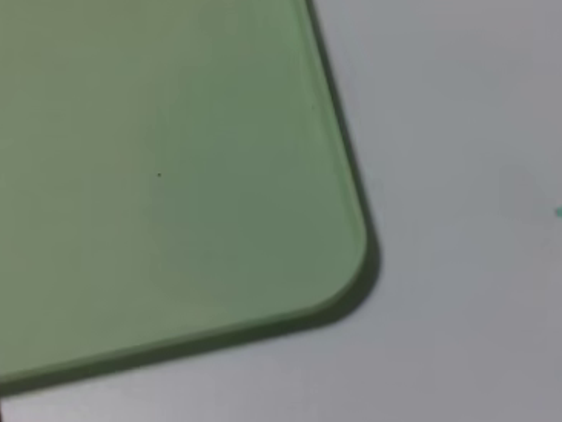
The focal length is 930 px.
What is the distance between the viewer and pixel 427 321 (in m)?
0.391

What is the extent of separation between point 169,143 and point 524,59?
18.0 centimetres

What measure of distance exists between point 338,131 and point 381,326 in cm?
9.8

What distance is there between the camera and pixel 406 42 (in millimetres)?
466

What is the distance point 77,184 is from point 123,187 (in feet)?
0.071

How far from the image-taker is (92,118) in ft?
1.501

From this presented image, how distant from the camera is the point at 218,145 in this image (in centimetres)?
44.4

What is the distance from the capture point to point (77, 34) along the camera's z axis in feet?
1.591

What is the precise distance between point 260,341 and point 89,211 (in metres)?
0.103

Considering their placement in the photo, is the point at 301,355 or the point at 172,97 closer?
the point at 301,355

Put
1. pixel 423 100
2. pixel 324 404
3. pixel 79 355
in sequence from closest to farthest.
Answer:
pixel 79 355 → pixel 324 404 → pixel 423 100

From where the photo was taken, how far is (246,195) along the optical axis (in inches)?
16.86

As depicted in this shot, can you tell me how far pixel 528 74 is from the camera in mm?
449

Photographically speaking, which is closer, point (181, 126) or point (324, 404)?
point (324, 404)

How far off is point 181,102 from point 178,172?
1.61 inches

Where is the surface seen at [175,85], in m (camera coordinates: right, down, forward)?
(-0.052, -0.063, 0.464)

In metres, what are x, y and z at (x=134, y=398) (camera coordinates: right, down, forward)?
(-0.059, 0.075, 0.387)

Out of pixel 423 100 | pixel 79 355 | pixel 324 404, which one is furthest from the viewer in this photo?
pixel 423 100

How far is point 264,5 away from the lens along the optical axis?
1.592 feet

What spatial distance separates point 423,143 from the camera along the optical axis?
435 millimetres

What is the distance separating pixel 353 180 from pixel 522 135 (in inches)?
3.29

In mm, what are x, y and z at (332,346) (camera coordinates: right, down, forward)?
(21, 56, 390)
